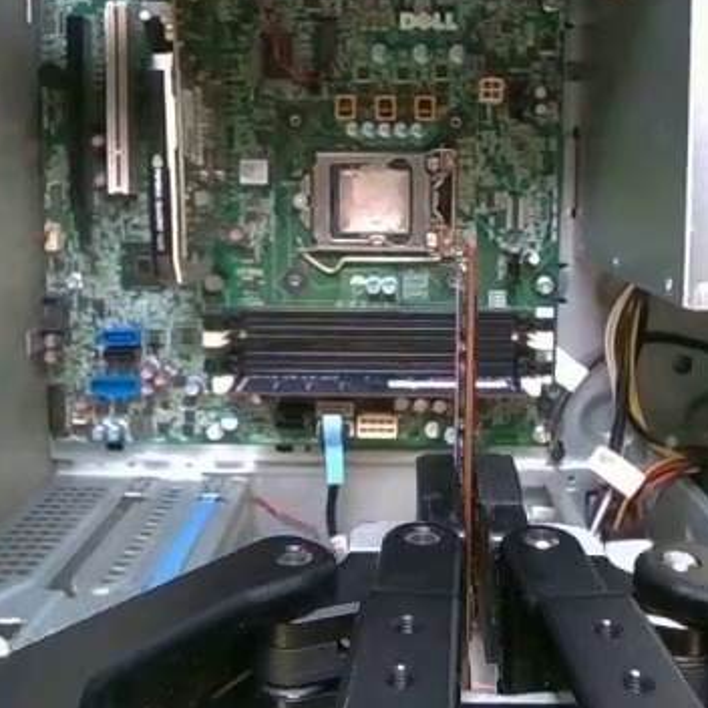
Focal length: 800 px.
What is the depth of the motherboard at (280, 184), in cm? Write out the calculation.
Actual size ≈ 24.4 cm
Endpoints: (45, 181), (560, 189)
Size in pixels = √((560 - 45)² + (189 - 181)²) = 515 px
Depth = focal length · actual size / size in pixels = 800 · 24.4 / 515 = 37.9 cm
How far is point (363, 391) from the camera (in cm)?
35.6
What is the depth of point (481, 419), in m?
0.387
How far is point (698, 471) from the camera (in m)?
0.339
